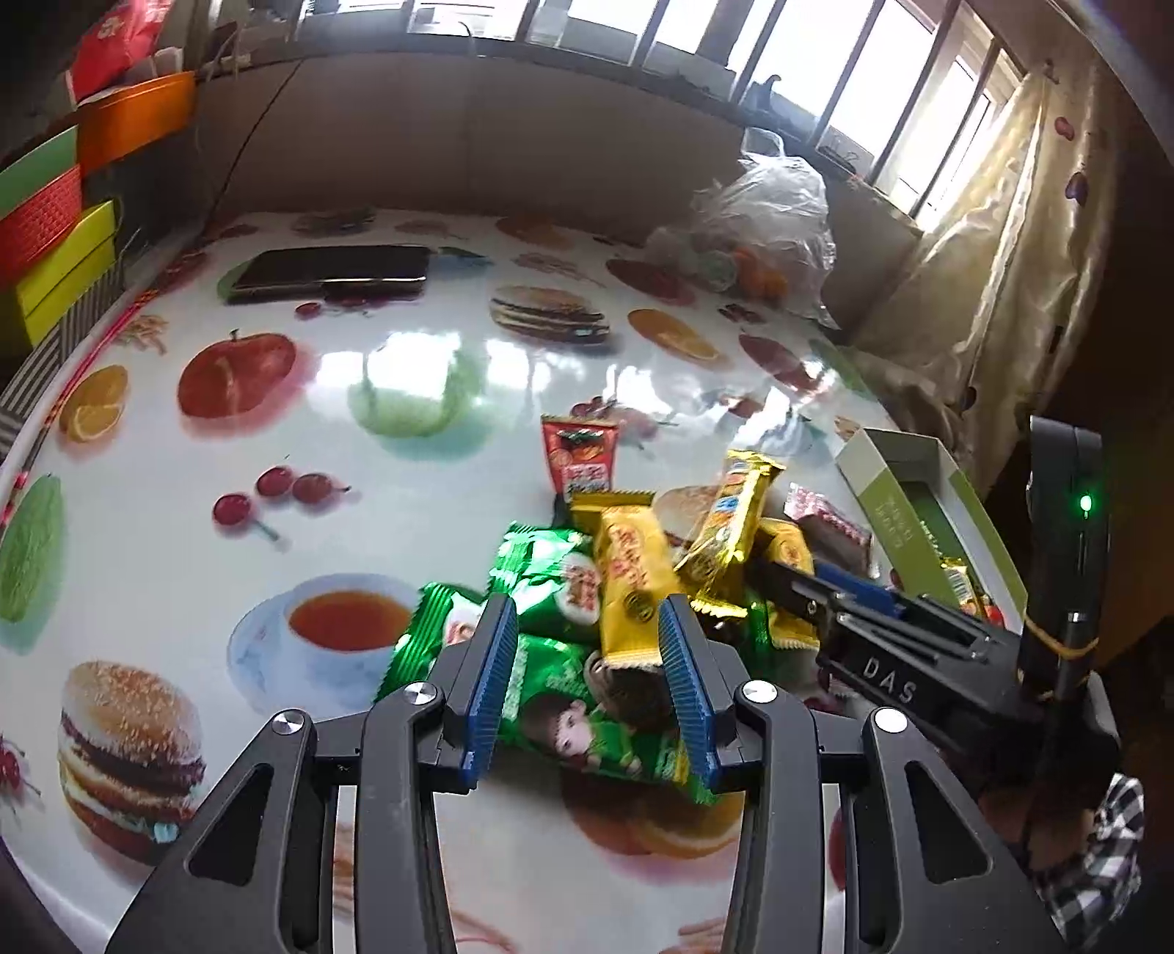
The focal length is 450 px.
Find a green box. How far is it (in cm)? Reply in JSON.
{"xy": [915, 478], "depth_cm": 33.5}
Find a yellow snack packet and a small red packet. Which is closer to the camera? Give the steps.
Yellow snack packet: pixel (633, 561), depth ≈ 16.0 cm
Small red packet: pixel (580, 448), depth ≈ 21.6 cm
Depths: 16.0 < 21.6
Closer: yellow snack packet
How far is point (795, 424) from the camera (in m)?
0.32
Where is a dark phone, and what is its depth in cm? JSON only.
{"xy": [323, 269], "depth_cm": 27.7}
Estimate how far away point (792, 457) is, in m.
0.29
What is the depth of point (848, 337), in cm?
67.5
